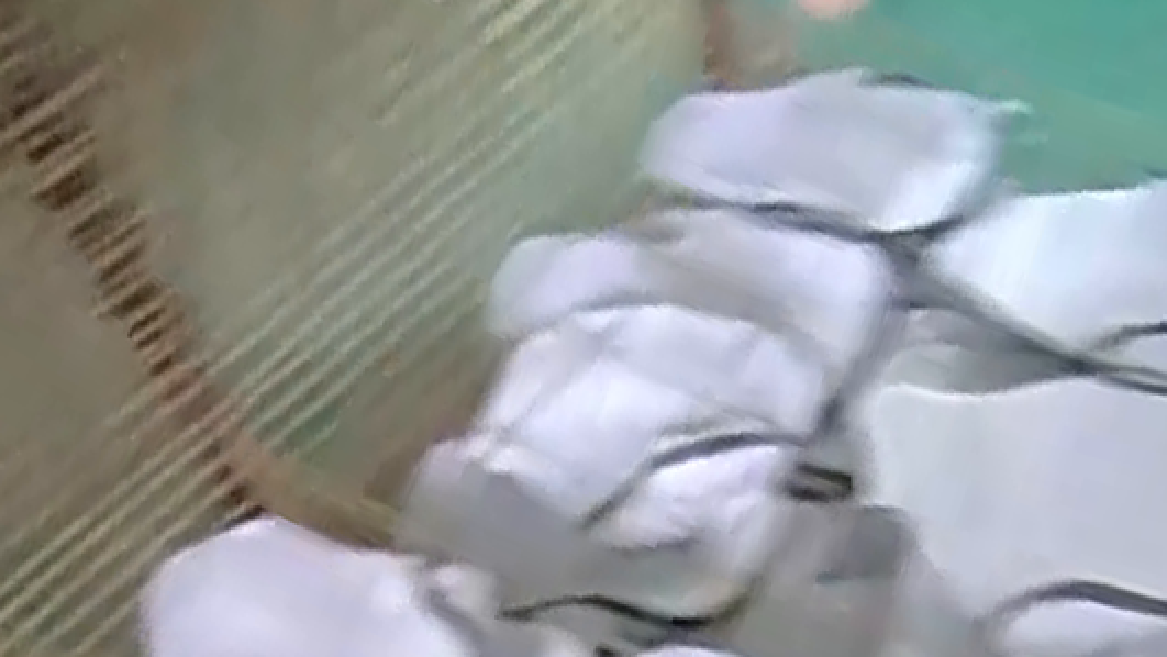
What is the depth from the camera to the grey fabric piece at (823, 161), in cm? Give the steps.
Opposite edges: (663, 113), (994, 177)
Real size parallel to the image plane ≈ 27.4 cm
Size in the image = √((994 − 663)² + (177 − 113)²) = 337 px
Focal length ≈ 1630 px
Depth = focal length × real size / size in the image = 1630 × 27.4 / 337 = 132.5 cm
